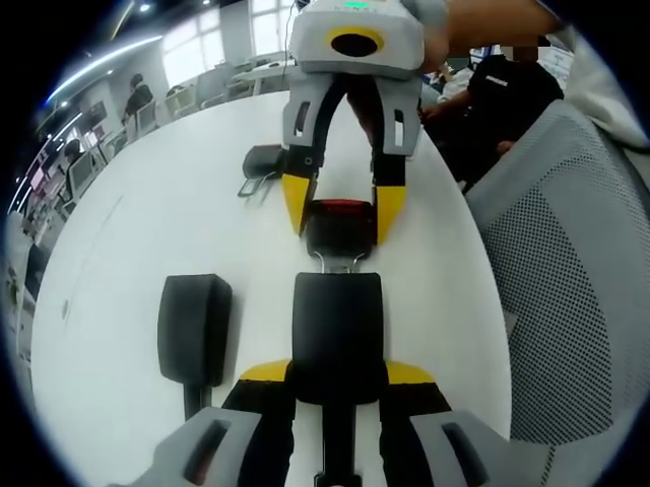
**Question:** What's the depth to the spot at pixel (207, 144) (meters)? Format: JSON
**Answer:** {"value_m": 0.291}

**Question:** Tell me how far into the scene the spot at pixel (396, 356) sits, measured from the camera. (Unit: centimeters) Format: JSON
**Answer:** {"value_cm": 12.4}

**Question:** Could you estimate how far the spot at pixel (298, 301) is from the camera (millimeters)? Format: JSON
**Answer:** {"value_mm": 107}

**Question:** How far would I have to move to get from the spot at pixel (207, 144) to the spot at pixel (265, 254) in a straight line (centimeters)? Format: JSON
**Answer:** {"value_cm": 28.8}

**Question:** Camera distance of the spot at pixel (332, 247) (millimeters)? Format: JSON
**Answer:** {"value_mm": 149}

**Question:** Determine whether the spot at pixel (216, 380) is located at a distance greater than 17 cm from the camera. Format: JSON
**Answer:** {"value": false}

